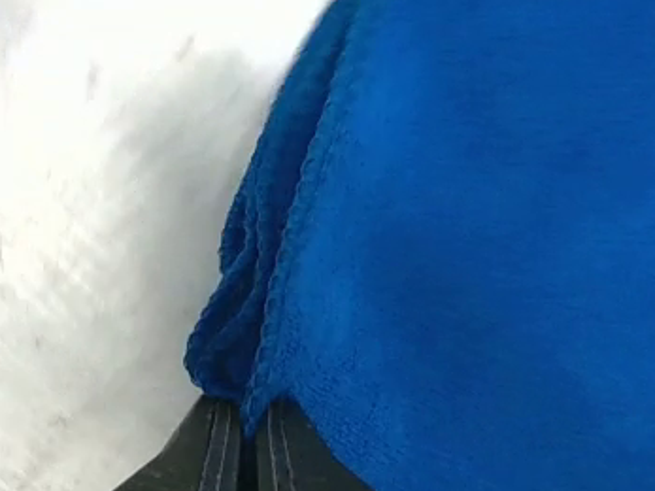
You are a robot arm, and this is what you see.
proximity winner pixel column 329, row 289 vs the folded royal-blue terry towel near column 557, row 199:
Pixel column 329, row 289
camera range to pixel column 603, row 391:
18.2cm
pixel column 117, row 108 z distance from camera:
16.4cm
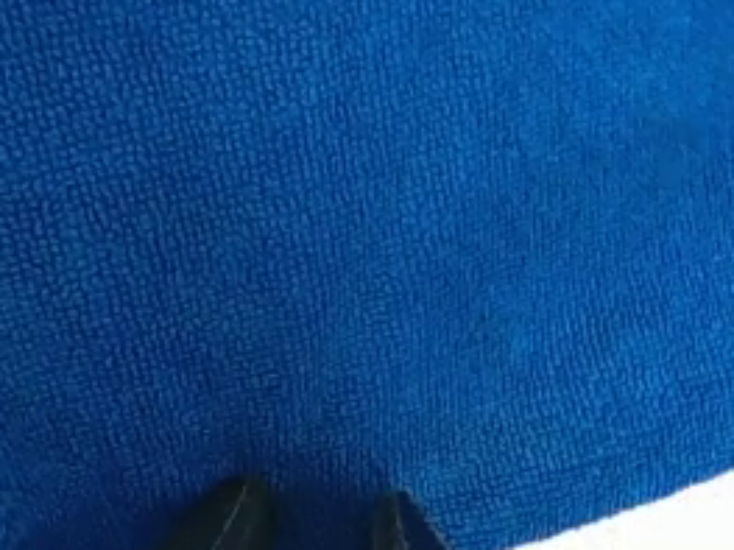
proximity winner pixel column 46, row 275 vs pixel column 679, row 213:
Pixel column 46, row 275
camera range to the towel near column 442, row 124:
13.8cm
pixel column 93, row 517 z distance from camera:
13.2cm
